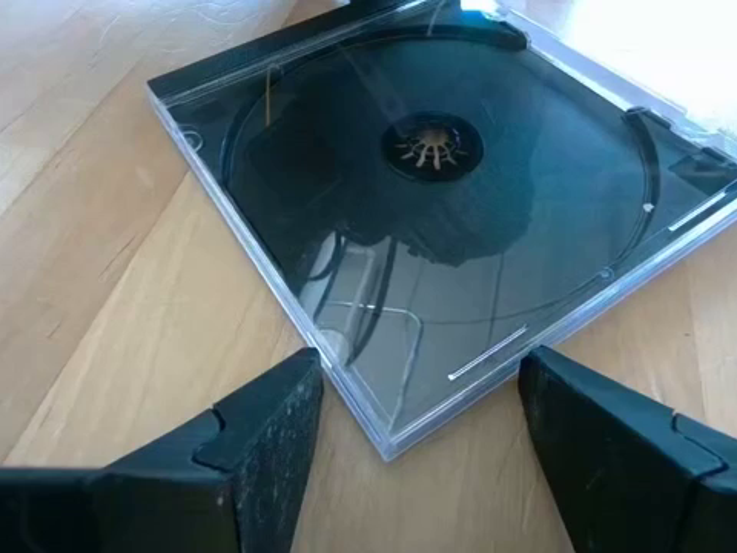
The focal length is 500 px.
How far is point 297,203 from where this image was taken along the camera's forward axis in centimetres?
12.8

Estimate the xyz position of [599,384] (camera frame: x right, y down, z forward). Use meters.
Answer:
(0.038, 0.018, 0.082)

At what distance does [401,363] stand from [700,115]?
113mm

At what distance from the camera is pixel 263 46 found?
16.6 centimetres

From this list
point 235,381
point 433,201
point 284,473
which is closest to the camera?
point 284,473

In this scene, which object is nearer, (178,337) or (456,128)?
(178,337)

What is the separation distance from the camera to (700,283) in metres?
0.11

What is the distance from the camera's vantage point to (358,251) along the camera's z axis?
11.9 cm

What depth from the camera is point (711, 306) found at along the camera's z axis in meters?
0.10

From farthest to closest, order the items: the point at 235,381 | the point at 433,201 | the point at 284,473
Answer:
the point at 433,201
the point at 235,381
the point at 284,473

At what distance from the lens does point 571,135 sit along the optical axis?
141 mm

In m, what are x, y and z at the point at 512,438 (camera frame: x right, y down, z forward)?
(0.027, 0.031, 0.094)

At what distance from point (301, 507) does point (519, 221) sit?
82mm

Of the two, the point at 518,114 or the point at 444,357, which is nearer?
the point at 444,357

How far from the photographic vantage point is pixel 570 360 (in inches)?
3.72

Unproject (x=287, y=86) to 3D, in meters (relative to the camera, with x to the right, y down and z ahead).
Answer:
(-0.025, -0.059, 0.155)

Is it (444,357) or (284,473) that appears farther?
(444,357)

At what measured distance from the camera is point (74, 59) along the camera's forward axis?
6.74 inches

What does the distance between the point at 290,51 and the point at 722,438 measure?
0.510 feet

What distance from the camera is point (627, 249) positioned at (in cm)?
11.5

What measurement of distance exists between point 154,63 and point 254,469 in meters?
0.15

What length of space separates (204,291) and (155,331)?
0.01m
